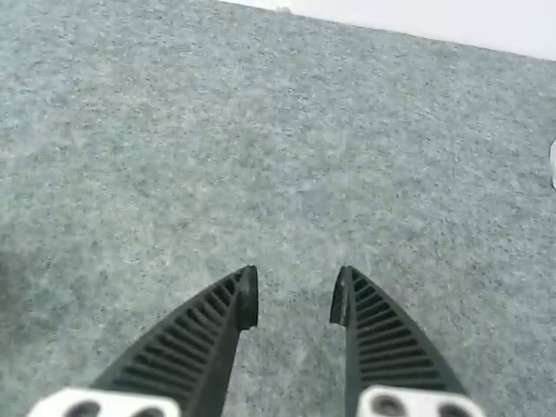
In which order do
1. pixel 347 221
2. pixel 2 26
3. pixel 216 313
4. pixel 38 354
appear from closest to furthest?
pixel 216 313 < pixel 38 354 < pixel 347 221 < pixel 2 26

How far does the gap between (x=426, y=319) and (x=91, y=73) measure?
0.278 meters

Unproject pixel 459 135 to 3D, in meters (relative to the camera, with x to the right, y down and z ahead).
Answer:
(0.126, -0.054, 0.285)

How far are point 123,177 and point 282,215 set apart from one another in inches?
3.93

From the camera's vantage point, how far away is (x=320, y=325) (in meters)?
0.199

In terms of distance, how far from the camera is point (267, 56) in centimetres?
31.3

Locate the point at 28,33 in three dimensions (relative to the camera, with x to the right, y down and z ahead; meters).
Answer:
(-0.201, -0.137, 0.305)

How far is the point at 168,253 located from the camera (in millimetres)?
215

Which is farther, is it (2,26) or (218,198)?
(2,26)

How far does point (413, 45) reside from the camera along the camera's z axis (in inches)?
13.31

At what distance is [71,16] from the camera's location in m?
0.320

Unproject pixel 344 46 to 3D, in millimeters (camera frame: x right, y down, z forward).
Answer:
(49, -136, 329)

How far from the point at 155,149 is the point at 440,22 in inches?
10.57

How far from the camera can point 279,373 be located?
186 mm

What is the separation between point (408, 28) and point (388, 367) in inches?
13.23

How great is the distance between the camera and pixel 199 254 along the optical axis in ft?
0.709

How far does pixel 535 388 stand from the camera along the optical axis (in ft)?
0.636

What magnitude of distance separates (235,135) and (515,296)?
195mm

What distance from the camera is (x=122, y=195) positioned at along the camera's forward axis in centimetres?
23.3

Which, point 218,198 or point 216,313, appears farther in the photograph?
point 218,198

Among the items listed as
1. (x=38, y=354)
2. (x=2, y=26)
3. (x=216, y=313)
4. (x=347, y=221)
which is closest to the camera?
(x=216, y=313)

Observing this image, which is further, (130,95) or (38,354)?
(130,95)

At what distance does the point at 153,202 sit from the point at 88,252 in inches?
1.72
